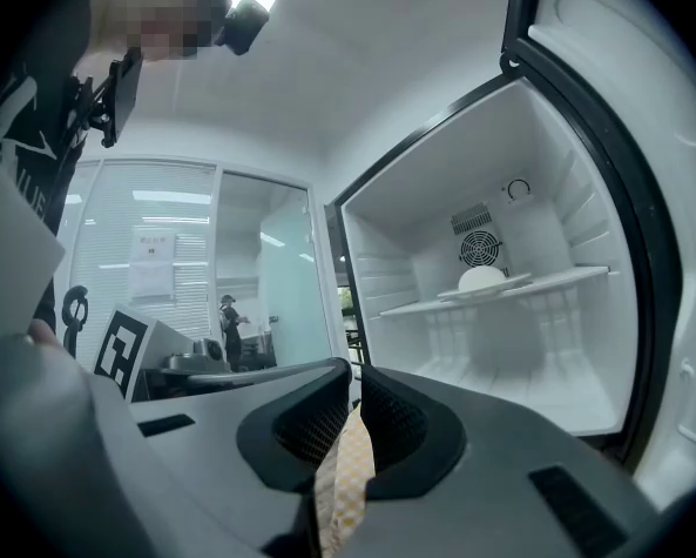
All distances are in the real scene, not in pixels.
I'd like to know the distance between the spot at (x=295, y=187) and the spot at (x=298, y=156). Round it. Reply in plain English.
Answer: The spot at (x=295, y=187) and the spot at (x=298, y=156) sit about 40 centimeters from each other.
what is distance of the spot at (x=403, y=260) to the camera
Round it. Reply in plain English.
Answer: From the viewpoint of this photo, the spot at (x=403, y=260) is 44 centimeters away.
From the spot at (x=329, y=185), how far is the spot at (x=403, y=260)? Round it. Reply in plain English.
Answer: In the real scene, the spot at (x=329, y=185) and the spot at (x=403, y=260) are separated by 177 centimeters, point to point.
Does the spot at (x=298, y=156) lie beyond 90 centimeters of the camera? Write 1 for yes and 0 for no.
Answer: 1
